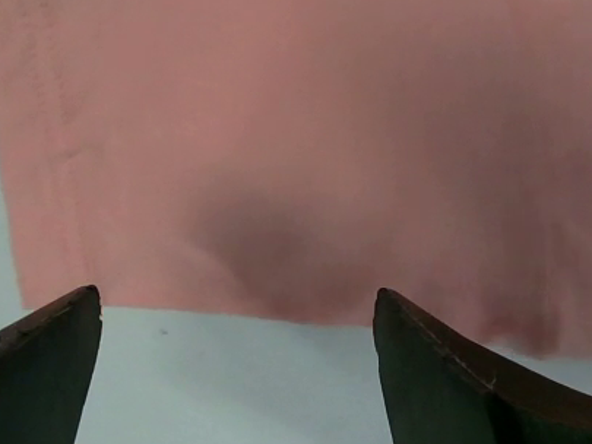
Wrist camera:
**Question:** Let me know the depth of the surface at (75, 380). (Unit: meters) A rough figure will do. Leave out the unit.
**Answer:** 0.13

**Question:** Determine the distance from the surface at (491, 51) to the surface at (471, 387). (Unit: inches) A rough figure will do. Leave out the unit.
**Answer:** 4

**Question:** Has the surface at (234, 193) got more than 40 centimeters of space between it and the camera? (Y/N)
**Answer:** N

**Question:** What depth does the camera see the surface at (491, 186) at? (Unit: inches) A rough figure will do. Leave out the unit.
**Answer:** 6

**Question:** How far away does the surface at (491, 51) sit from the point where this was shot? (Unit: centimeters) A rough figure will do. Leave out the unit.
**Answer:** 15

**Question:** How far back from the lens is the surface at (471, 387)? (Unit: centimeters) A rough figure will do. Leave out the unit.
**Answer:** 9

